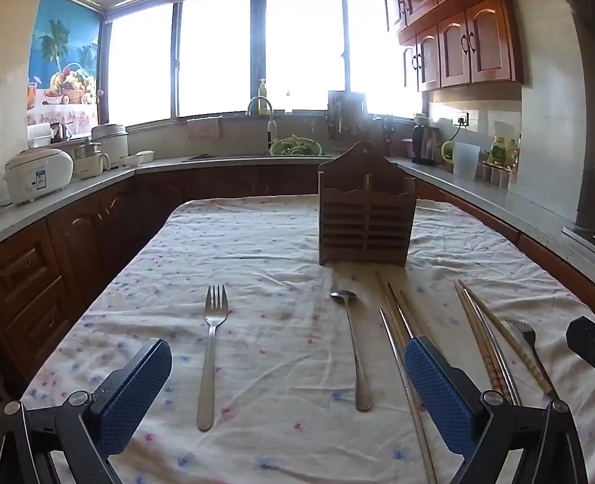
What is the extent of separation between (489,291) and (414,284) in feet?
0.415

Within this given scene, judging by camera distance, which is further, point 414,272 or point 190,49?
point 190,49

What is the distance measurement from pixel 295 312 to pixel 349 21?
7.590ft

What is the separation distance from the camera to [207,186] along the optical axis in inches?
55.39

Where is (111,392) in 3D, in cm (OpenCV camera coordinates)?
(-5.5, 4.4, 6.2)

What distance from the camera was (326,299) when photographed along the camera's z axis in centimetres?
34.3

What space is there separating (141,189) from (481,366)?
63.84 inches

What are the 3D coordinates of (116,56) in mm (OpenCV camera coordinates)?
(-1496, -1608, 1643)

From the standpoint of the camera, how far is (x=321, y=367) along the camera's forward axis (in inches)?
9.45

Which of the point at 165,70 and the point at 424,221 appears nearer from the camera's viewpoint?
the point at 424,221

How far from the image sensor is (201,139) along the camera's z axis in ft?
5.940

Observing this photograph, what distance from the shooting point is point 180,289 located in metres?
0.352

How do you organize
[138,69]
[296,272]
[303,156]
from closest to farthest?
[296,272], [303,156], [138,69]

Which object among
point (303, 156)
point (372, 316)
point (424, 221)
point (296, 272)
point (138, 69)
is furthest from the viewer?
point (138, 69)

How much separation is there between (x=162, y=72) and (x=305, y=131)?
1.265 m

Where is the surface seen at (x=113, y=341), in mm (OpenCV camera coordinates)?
(-200, 106, 247)

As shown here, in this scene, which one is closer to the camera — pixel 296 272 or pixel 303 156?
pixel 296 272

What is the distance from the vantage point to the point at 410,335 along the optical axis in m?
0.275

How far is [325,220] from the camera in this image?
1.339ft

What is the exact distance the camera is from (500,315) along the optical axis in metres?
0.297

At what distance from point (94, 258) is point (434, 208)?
4.285ft

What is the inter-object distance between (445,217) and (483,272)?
295mm

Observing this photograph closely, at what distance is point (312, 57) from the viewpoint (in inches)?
71.31
